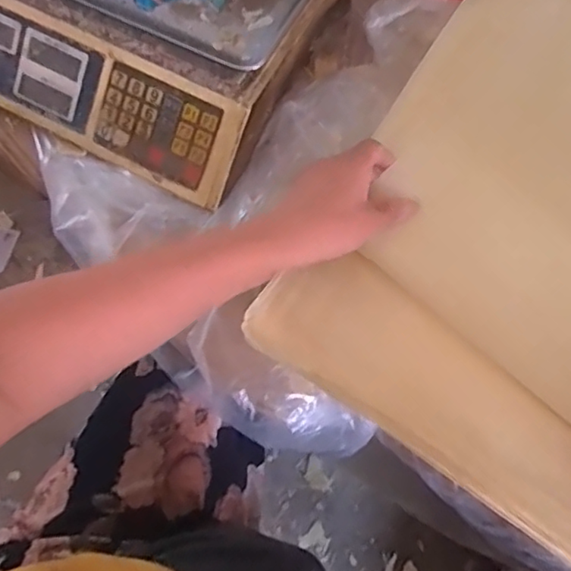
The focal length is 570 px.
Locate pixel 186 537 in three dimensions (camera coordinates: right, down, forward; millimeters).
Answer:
(-77, 197, 499)

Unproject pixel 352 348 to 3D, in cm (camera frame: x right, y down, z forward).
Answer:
(5.1, 4.4, 43.3)

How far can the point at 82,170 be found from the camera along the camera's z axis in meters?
0.509

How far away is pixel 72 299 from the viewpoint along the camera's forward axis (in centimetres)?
36.3

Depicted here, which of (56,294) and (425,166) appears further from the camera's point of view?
(425,166)

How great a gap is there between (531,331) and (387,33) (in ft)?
0.948

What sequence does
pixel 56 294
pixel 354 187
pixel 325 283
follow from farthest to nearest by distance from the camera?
pixel 325 283
pixel 354 187
pixel 56 294

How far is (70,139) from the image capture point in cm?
52.1

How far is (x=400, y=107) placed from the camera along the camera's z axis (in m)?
0.479

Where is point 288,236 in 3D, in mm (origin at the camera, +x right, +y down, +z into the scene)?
(3, -35, 382)

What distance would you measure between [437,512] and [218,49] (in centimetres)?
43.5

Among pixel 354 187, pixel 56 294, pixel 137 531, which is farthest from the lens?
pixel 137 531

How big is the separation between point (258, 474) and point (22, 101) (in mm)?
404

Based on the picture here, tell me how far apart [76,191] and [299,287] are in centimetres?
21.9

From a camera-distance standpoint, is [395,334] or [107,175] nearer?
[395,334]

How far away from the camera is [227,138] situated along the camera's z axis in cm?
46.3

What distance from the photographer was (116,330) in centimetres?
36.1

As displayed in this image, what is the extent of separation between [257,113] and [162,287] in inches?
7.45

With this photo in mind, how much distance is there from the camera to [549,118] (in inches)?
18.83

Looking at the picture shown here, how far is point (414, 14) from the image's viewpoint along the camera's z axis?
0.511m

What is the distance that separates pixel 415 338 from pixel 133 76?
31.4 cm

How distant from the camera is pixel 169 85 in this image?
462 mm

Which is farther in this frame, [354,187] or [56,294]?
[354,187]
